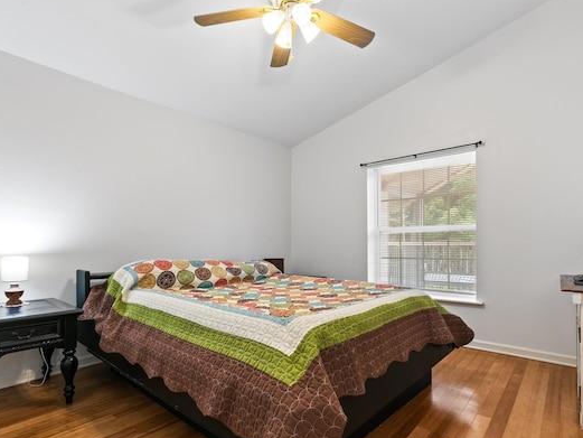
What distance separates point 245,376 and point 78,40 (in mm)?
2594

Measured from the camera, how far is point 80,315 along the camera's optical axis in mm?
2413

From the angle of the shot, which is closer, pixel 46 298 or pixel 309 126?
pixel 46 298

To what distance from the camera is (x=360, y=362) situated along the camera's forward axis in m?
1.63

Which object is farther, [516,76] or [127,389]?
[516,76]

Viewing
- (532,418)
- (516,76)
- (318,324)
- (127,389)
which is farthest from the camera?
(516,76)

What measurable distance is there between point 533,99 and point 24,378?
4716mm

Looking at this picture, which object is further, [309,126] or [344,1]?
[309,126]

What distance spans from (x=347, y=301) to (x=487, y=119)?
7.84 feet

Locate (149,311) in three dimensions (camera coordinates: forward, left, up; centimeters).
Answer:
(221, 91, -60)

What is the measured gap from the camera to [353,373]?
1534 mm

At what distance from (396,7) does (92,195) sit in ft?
9.56

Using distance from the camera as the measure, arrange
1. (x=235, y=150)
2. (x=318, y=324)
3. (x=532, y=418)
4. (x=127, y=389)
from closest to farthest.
1. (x=318, y=324)
2. (x=532, y=418)
3. (x=127, y=389)
4. (x=235, y=150)

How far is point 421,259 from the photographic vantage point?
3694 millimetres

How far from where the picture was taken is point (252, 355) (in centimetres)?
150

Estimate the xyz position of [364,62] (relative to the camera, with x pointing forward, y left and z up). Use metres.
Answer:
(3.25, -0.69, 1.49)

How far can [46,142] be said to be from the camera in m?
2.72

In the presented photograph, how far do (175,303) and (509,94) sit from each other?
131 inches

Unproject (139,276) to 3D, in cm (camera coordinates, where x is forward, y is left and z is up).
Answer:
(260, 114, -43)

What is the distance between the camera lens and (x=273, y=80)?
3.31 metres

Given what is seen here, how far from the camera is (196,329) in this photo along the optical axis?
1.84m

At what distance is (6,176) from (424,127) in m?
3.70

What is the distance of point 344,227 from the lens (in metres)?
4.25
